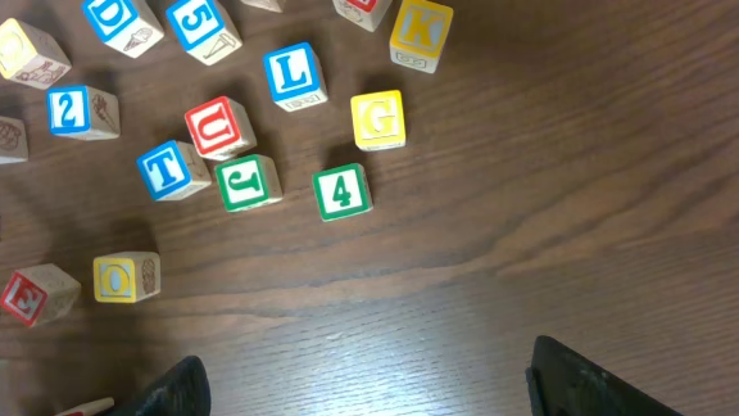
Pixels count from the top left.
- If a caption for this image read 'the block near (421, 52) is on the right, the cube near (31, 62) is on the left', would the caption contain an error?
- no
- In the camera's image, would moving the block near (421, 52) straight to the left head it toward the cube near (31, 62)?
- yes
